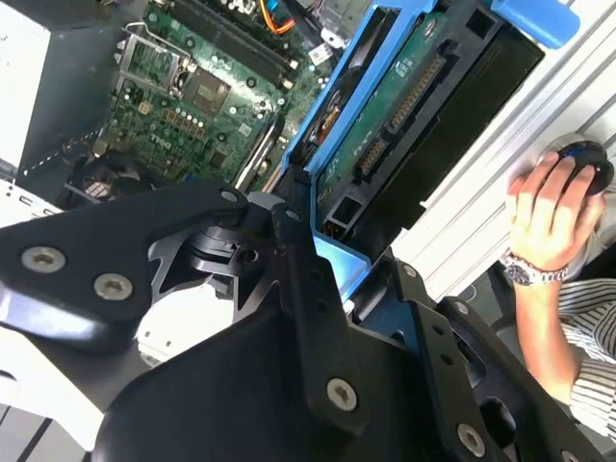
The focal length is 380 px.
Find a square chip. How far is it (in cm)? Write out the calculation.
Position in the image: (206, 91)
Endpoints: (189, 82), (224, 101)
Apparent size = sqrt((224 - 189)^2 + (101 - 82)^2) = 40 px
True size: about 4.3 cm
Distance from the camera = focal length * true size / apparent size = 380 * 4.3 / 40 = 40.9 cm
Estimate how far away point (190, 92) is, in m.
0.430
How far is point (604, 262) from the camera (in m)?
0.736
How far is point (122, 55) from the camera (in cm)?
39.3
